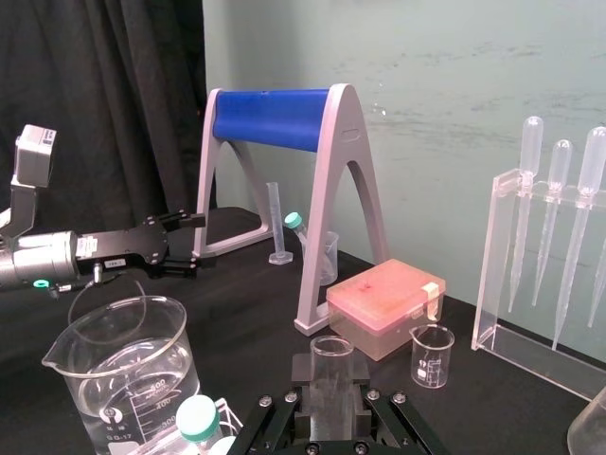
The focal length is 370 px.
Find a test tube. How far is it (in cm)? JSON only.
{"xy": [331, 402], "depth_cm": 14.9}
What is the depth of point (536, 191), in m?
0.324
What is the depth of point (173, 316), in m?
0.304
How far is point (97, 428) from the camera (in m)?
0.260
